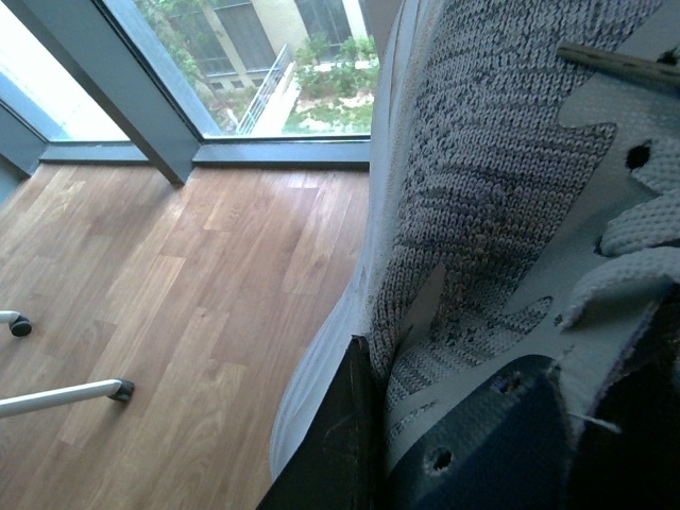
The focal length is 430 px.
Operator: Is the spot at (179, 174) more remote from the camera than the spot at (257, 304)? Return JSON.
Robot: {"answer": true}
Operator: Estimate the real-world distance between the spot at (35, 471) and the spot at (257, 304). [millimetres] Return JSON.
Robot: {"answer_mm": 594}
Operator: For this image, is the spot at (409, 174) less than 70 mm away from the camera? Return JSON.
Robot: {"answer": false}
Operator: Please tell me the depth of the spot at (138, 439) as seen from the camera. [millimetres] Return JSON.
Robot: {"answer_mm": 884}
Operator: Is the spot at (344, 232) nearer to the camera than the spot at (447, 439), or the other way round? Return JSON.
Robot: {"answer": "spot at (447, 439)"}
